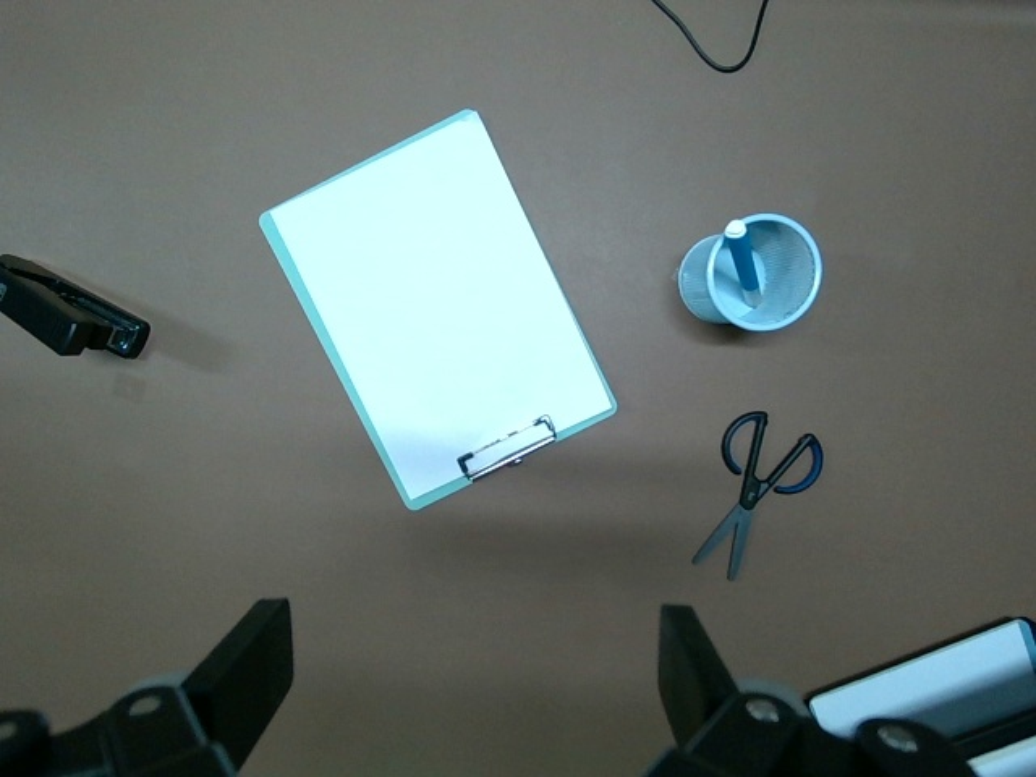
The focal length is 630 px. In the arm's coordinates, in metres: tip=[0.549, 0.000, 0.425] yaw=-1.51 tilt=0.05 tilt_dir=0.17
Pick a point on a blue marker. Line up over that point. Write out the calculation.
Blue marker: at (740, 264)
Going straight down, the gripper lands at: (509, 426)
Offset right in the image: about 0.189 m
Offset up in the image: about 0.138 m
Image right, in the arm's axes = (cos(yaw), sin(yaw)) = (cos(-1.51), sin(-1.51)) = (0.061, -0.998)
Image up, in the arm's axes = (-sin(yaw), cos(yaw)) = (0.998, 0.061)
Move = offset right * image right + offset up * image up = 0.189 * (0.061, -0.998) + 0.138 * (0.998, 0.061) = (0.149, -0.180) m
Target = tip + move = (0.549, 0.000) + (0.149, -0.180) = (0.698, -0.180) m
Distance to move = sqrt(0.149^2 + (-0.180)^2) = 0.234 m
Lined up before the move (within 0.02 m)? 0.234 >= 0.02, so no
